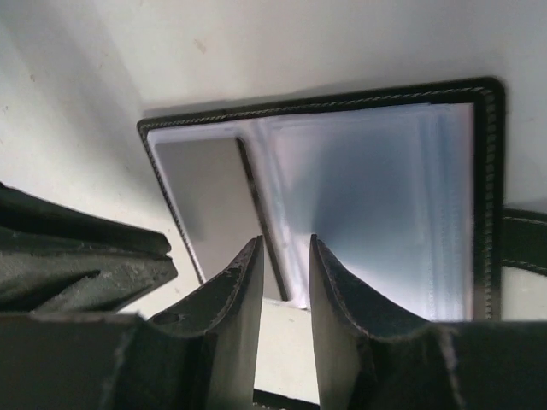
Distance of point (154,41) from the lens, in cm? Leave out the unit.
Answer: 16.4
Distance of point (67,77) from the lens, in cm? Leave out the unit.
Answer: 21.3
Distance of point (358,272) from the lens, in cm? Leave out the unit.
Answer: 14.8
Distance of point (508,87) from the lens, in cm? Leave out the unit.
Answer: 9.8
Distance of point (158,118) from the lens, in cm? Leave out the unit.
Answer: 18.5
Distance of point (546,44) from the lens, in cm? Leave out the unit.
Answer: 9.0
